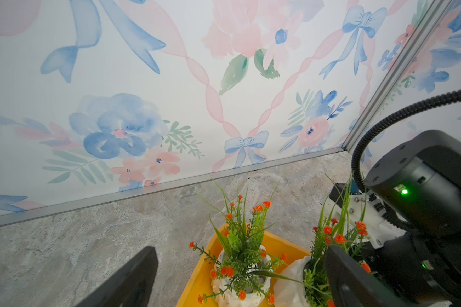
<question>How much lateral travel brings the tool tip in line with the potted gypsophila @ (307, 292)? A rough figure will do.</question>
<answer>7 centimetres to the right</answer>
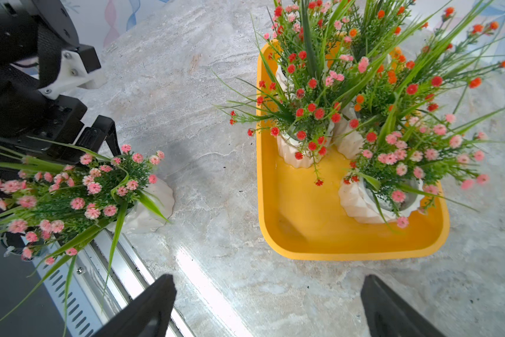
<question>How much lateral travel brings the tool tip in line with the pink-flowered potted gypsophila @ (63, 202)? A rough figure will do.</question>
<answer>23 centimetres to the left</answer>
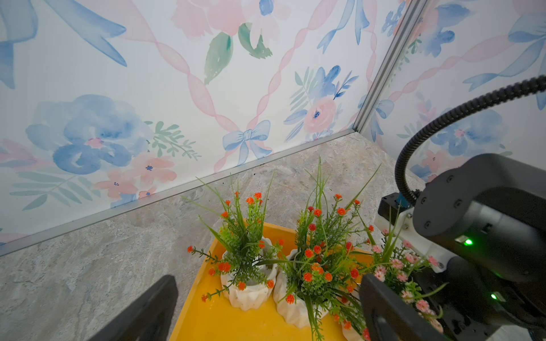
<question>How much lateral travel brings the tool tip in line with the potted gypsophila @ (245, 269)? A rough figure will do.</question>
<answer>3 centimetres to the left</answer>
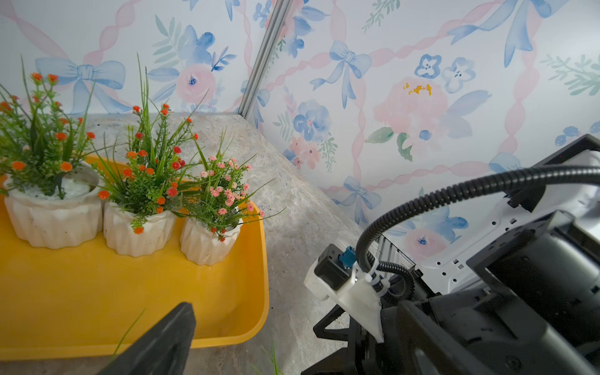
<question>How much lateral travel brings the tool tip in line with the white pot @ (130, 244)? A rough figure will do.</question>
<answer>24 centimetres to the left</answer>
